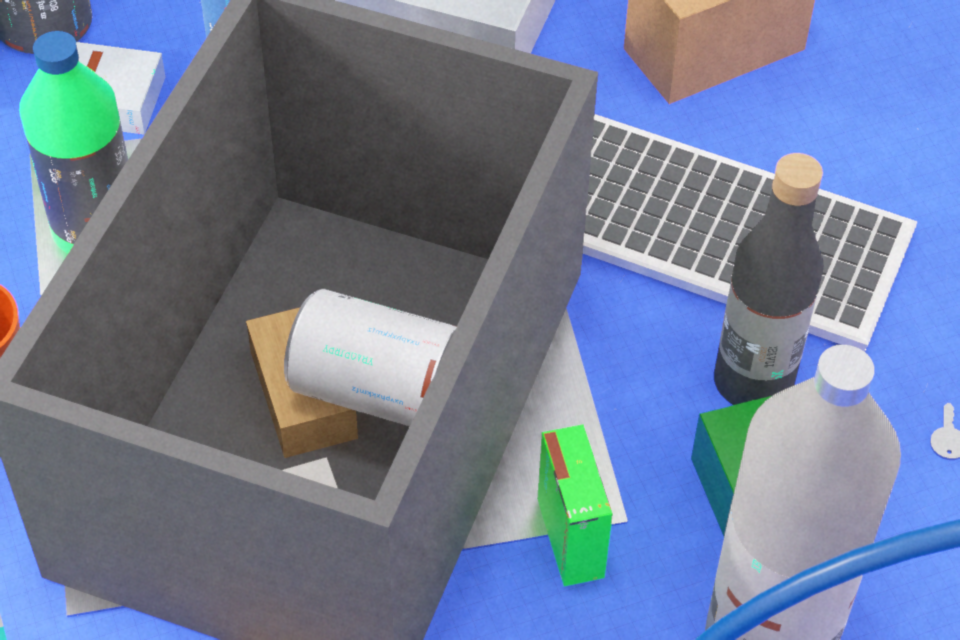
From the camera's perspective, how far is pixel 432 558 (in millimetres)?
1235

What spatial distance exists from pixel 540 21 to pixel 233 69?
36.8cm

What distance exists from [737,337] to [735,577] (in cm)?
21.9

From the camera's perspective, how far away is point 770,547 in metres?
1.132

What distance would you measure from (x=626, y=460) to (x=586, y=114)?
25.3 centimetres

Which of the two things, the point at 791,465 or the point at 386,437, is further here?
the point at 386,437

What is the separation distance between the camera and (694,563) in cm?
132.8

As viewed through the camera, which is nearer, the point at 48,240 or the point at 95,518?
the point at 95,518

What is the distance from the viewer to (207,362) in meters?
1.418

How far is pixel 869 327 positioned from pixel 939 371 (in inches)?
2.40

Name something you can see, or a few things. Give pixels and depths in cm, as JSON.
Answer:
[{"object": "bottle", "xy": [71, 136], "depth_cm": 137.1}]

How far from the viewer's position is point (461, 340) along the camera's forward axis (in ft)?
3.817

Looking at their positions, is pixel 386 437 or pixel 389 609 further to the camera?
pixel 386 437

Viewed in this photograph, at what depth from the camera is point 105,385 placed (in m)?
1.285

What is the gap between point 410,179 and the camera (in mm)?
1438

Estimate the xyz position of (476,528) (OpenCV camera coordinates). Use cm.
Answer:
(-0.2, 14.5, 133.9)

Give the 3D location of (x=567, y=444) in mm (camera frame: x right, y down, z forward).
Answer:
(58, 83, 1280)

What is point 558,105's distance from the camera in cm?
131.9
